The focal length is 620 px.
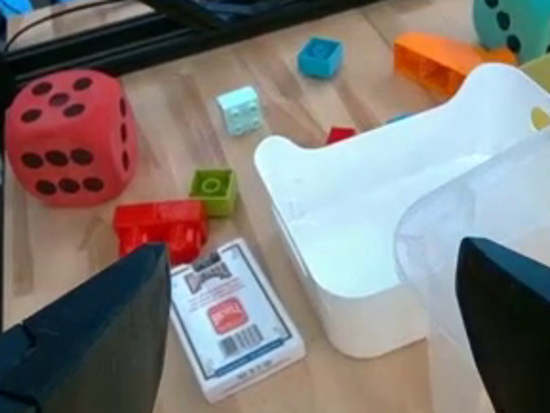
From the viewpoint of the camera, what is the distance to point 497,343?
94mm

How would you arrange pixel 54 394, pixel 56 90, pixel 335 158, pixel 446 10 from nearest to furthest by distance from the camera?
pixel 54 394
pixel 335 158
pixel 56 90
pixel 446 10

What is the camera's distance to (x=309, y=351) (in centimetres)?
39.0

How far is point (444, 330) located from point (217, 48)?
457 mm

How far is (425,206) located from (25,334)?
21.6 centimetres

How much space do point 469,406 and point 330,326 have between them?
8.6cm

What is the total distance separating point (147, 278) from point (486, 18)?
53.4cm

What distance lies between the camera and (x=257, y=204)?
0.477 metres

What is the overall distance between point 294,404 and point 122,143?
240 millimetres

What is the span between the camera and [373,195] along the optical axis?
1.496 ft

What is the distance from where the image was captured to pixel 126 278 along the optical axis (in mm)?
90

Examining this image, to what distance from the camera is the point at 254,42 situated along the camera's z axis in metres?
0.628

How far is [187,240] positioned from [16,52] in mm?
347

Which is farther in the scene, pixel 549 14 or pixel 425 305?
pixel 549 14

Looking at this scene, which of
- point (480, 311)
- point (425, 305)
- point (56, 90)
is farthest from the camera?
point (56, 90)

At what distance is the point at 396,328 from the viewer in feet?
1.188

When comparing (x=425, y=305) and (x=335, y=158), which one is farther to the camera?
(x=335, y=158)

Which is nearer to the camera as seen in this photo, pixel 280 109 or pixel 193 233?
pixel 193 233

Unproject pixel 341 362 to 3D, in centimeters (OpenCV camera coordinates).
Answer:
(4.0, 9.4, 38.3)

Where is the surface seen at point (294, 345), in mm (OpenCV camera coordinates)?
(11, 83, 378)

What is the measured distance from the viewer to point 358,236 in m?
0.438

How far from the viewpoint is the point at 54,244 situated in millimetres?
477

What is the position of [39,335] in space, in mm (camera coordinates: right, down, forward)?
(-27, 15, 72)
